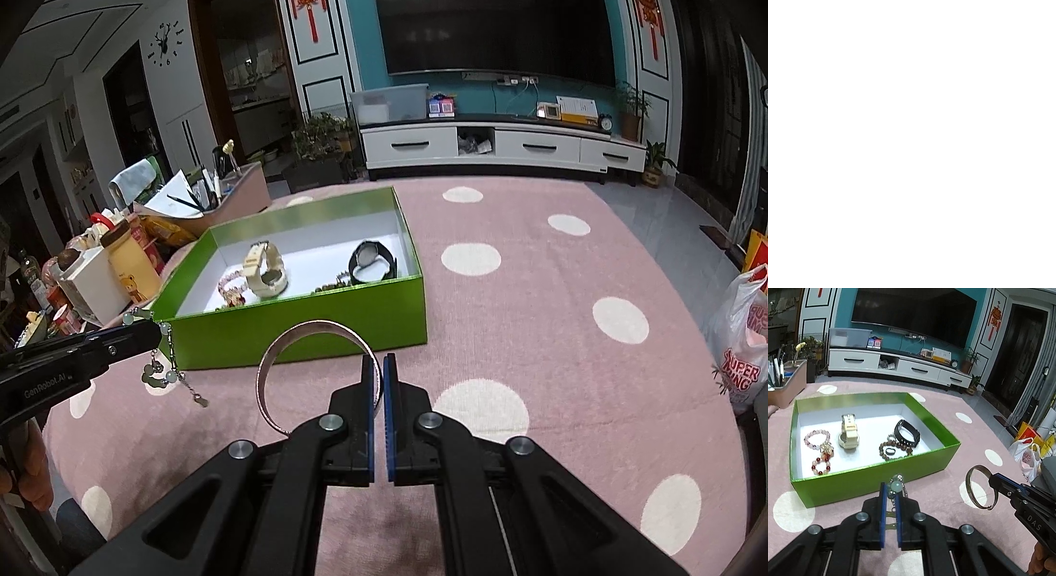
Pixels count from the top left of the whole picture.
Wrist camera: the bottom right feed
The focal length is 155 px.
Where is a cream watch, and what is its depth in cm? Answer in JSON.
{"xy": [848, 436], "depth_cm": 25.1}
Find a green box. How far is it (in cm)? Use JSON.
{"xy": [864, 478], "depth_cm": 19.8}
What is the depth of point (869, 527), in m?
0.071
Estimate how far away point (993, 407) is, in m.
2.245
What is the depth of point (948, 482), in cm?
28.5
